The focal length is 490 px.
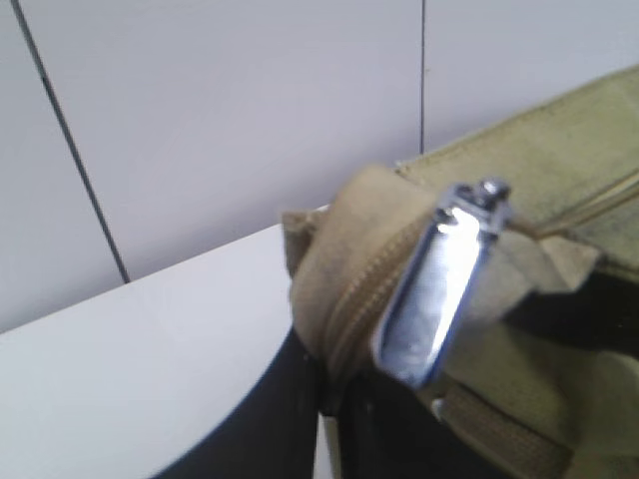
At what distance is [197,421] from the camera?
328 millimetres

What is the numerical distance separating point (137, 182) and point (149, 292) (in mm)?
104

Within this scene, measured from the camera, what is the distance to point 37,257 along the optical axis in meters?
0.439

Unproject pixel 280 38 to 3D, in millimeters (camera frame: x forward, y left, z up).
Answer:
(473, 41, 180)

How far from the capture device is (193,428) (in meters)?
0.324

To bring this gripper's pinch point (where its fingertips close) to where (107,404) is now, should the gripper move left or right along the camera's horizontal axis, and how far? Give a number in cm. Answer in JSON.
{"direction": "left", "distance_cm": 15.0}

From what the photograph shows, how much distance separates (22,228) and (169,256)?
0.136m

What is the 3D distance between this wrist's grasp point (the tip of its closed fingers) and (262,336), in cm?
28.0

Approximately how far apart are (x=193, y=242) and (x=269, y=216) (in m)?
0.091

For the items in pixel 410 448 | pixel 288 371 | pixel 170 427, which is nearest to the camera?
pixel 410 448

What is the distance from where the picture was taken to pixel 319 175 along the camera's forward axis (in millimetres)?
575

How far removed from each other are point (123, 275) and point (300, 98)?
0.255 metres

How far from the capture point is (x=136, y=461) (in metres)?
0.302

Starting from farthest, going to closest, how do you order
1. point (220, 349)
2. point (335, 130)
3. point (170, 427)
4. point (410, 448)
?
point (335, 130) → point (220, 349) → point (170, 427) → point (410, 448)

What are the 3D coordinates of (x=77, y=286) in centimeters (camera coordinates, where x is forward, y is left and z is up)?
(47.1, 23.4, -5.8)

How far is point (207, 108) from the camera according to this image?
46.4 centimetres

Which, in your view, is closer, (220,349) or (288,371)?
(288,371)

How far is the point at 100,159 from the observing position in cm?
43.2

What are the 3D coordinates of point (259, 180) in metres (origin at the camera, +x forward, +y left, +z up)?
(0.532, 0.069, 0.050)

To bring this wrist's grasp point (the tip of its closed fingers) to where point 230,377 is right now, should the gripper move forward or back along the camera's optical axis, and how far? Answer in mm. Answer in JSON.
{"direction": "forward", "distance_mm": 238}

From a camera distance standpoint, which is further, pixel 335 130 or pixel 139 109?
pixel 335 130

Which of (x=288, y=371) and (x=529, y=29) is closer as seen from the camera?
(x=288, y=371)

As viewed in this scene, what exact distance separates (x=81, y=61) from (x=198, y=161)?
13.3 cm

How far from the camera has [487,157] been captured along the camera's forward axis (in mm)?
149

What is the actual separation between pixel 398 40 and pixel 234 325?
0.362 metres

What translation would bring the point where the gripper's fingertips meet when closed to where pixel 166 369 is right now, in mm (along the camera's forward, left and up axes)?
(245, 118, -74)

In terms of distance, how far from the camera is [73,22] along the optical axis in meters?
0.377
